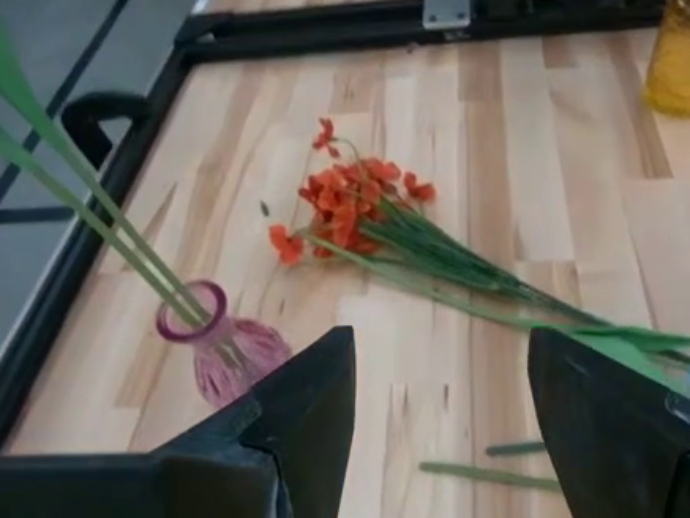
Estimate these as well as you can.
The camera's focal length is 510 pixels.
Prompt: To get rid of the pink vase with a single half-width crop, which side should I cut away, left or right?
Response: left

Prompt: Poking the pink vase so it moves toward the image's vertical centre line: left or right side?
Response: left

